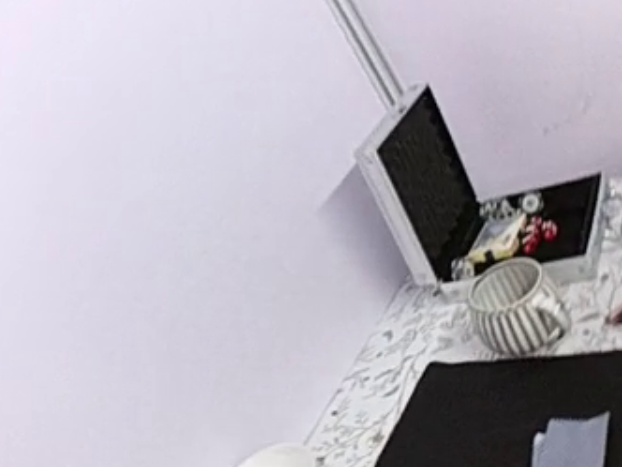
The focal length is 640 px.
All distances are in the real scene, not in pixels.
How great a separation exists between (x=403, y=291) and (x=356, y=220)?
12.7cm

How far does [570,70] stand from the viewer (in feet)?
2.814

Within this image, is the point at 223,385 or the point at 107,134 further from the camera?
the point at 223,385

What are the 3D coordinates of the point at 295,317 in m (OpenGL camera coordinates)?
(-0.019, -0.102, -0.768)

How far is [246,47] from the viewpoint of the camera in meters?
0.798

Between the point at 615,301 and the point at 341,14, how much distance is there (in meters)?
0.596

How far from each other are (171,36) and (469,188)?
49.0cm

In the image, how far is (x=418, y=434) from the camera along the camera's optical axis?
64.2 centimetres

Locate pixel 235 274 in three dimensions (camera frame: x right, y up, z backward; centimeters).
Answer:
(-8.5, -4.6, -71.3)

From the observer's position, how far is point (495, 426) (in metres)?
0.590

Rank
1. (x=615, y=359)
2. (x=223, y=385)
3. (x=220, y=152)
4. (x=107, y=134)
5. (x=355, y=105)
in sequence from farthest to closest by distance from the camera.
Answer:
(x=355, y=105) → (x=220, y=152) → (x=223, y=385) → (x=107, y=134) → (x=615, y=359)

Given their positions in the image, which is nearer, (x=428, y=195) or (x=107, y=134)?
(x=107, y=134)

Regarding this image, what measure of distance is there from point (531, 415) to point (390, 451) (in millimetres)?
154

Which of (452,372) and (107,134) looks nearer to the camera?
(107,134)

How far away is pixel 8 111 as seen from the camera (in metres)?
0.544

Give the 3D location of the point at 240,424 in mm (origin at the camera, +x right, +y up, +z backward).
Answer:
(-77, -208, -673)

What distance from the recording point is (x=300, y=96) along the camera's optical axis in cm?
86.0

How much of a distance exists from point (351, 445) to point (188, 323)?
0.742 ft

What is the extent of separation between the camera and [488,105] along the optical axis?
95.6cm

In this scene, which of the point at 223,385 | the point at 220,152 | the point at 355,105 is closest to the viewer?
the point at 223,385

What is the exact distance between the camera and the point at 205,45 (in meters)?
0.745

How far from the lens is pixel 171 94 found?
69.5 cm

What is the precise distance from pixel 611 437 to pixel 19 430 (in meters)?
0.511
